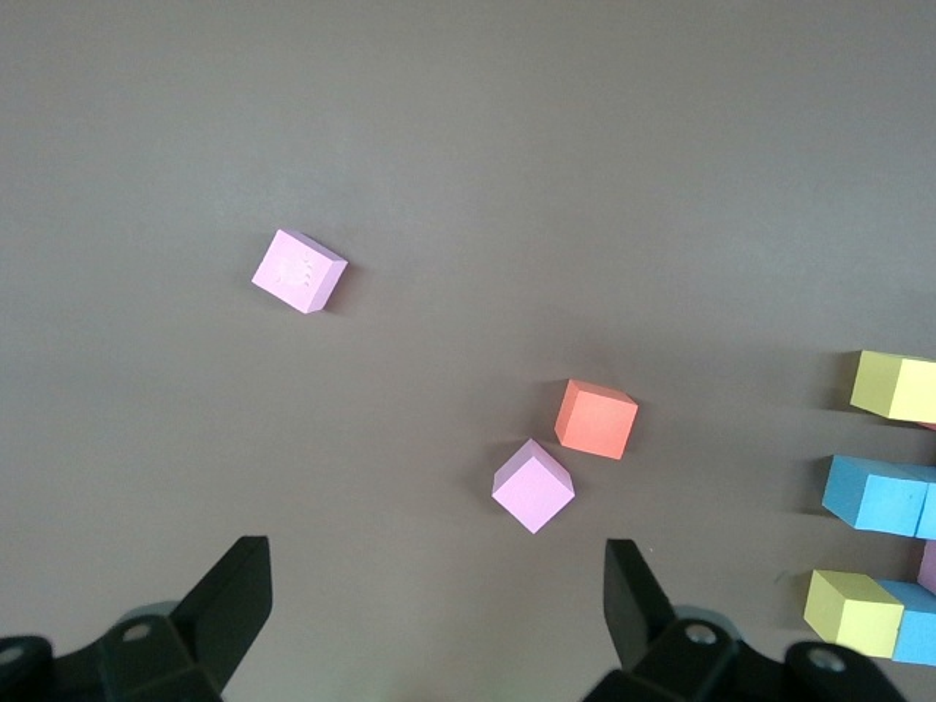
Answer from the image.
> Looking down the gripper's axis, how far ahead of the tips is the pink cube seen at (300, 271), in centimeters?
40.4
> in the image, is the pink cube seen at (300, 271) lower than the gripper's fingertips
no
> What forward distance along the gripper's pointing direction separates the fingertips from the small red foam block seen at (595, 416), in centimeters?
40.0
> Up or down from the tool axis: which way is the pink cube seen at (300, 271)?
up
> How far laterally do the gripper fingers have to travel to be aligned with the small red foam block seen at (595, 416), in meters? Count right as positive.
0.132
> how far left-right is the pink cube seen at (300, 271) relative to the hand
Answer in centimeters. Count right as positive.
-16.0
